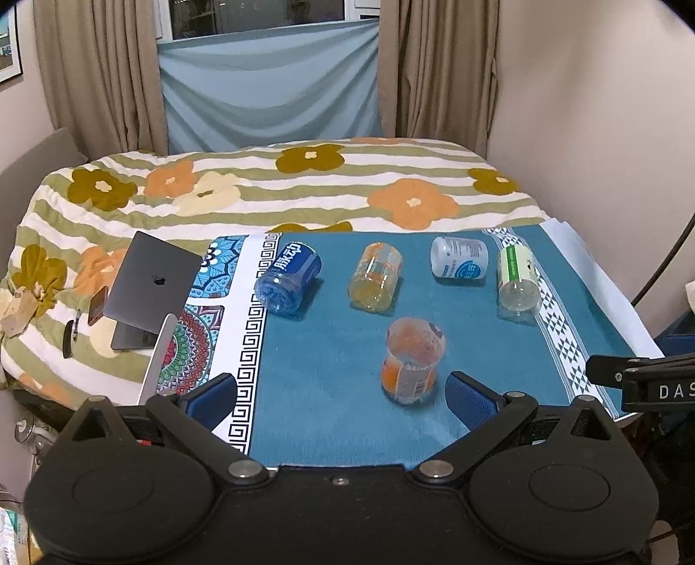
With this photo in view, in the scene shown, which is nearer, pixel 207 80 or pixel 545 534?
pixel 545 534

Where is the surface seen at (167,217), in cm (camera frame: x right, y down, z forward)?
(-59.0, -28.6, 96.2)

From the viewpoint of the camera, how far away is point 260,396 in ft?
1.155

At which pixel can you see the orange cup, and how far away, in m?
(413, 360), 0.286 m

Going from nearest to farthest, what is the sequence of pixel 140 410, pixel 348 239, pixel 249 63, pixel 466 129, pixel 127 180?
pixel 140 410
pixel 348 239
pixel 127 180
pixel 249 63
pixel 466 129

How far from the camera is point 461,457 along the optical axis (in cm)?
6.3

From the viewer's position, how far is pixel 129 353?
61.8 cm

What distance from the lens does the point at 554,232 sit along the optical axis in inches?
21.61

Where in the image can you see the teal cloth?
(329,347)

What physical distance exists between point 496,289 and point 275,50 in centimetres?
148.7

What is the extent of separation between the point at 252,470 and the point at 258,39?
169.9cm

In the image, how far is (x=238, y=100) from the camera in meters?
1.339

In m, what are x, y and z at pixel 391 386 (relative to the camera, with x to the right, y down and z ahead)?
(0.052, 0.088, 0.326)

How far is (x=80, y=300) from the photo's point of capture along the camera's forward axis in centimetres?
71.3

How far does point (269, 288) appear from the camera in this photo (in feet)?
1.313

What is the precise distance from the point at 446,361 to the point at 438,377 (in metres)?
0.026

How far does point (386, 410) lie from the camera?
1.114 ft

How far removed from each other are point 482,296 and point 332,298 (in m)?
0.224

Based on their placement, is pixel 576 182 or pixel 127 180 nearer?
pixel 576 182
